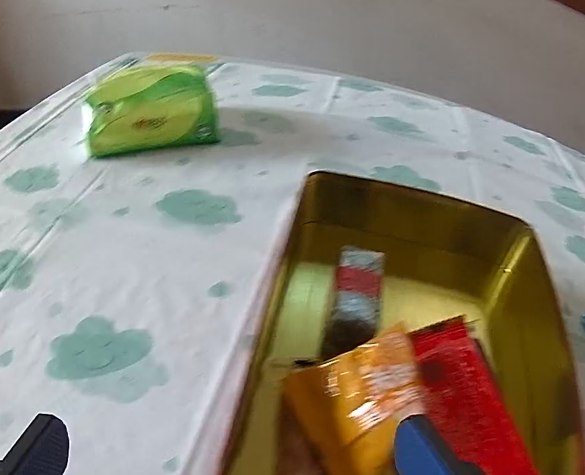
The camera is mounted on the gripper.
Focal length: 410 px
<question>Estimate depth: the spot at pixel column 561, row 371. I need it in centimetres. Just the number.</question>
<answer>19.3</answer>
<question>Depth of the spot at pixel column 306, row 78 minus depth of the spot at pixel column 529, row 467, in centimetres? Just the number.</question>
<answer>41.5</answer>
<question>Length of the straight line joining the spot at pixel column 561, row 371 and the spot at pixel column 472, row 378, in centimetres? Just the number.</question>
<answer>6.0</answer>
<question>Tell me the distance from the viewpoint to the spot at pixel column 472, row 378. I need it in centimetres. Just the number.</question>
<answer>19.7</answer>
